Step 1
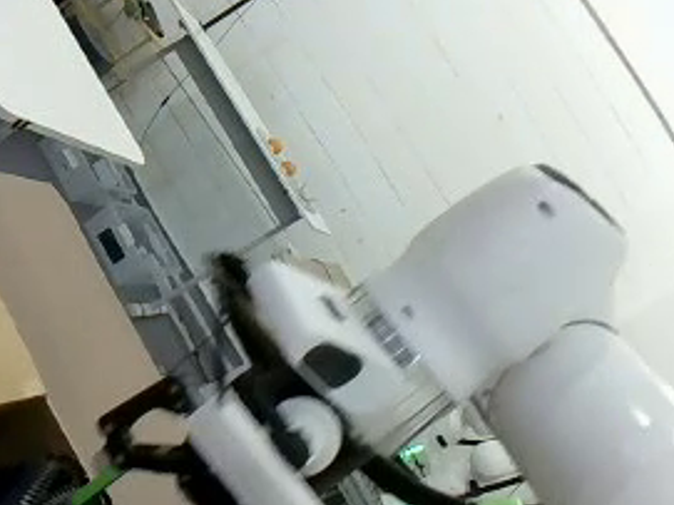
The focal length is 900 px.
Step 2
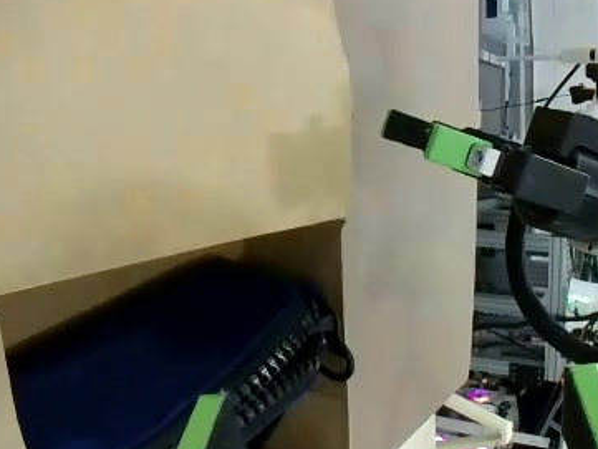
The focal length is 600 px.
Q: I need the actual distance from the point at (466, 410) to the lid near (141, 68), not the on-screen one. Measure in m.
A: Roughly 1.20 metres.
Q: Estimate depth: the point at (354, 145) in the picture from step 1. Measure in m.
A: Roughly 4.34 metres.
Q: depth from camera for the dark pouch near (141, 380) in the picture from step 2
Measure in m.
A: Roughly 0.26 metres.
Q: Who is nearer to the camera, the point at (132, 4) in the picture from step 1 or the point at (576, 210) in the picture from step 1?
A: The point at (576, 210) in the picture from step 1.
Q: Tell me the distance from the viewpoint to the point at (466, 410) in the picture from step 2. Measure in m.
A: Roughly 1.24 metres.
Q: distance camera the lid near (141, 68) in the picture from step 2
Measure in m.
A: Roughly 0.23 metres.
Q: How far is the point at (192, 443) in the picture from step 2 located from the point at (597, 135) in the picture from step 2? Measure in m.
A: Roughly 0.37 metres.
